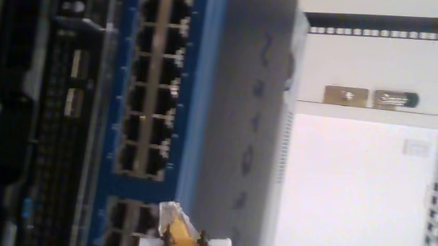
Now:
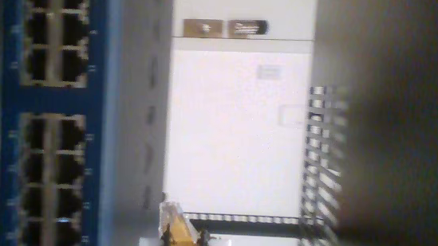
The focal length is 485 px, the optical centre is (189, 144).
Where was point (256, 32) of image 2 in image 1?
[404, 104]
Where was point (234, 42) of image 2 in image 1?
[379, 113]
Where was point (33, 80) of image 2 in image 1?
[123, 170]
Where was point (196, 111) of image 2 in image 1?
[330, 179]
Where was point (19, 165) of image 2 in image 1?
[102, 240]
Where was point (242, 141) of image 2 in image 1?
[378, 218]
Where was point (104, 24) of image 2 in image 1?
[185, 128]
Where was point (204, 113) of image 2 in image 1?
[338, 183]
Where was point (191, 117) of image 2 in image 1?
[323, 185]
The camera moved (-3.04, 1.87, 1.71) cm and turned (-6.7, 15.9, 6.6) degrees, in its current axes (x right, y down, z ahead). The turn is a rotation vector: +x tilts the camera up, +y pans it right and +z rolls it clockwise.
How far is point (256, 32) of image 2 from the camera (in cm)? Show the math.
Match in image 1: (404, 104)
Lens distortion: small
Corrected for the turn = (404, 104) rotated by (6.7, -15.9, -6.6) degrees = (251, 35)
Disparity in x = 251 − 256 = -5 px, too small to triangulate
Depth by eye ≈ 291.2 cm
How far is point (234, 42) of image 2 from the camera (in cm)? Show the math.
Match in image 1: (379, 113)
Lens distortion: small
Corrected for the turn = (379, 113) rotated by (6.7, -15.9, -6.6) degrees = (230, 46)
Disparity in x = 230 − 234 = -4 px, too small to triangulate
Depth by eye ≈ 290.1 cm
